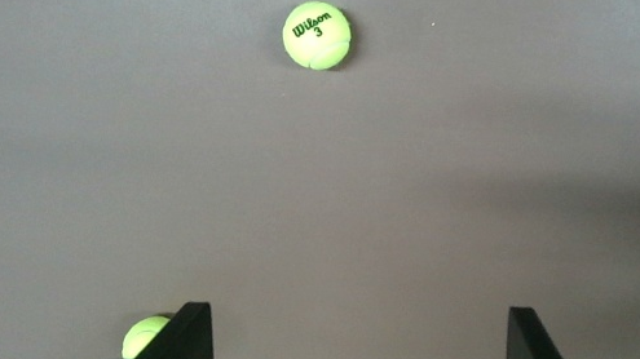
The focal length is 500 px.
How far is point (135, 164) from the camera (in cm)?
58.9
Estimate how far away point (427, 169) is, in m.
0.579
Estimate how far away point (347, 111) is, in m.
0.568
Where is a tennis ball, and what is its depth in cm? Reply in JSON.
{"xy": [317, 30], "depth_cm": 49.0}
